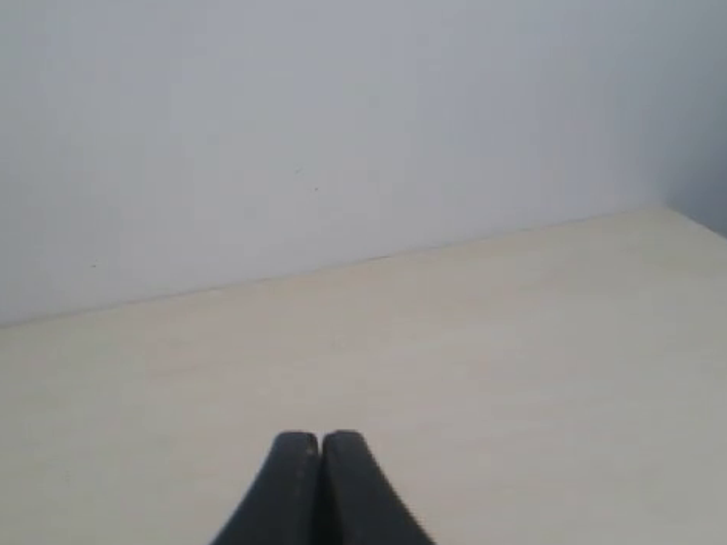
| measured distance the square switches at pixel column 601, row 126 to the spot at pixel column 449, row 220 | No square switches visible |
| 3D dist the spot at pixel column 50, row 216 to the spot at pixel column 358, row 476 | 0.607 meters |
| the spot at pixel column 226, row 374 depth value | 0.550 meters |
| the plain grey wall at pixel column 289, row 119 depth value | 0.639 meters |
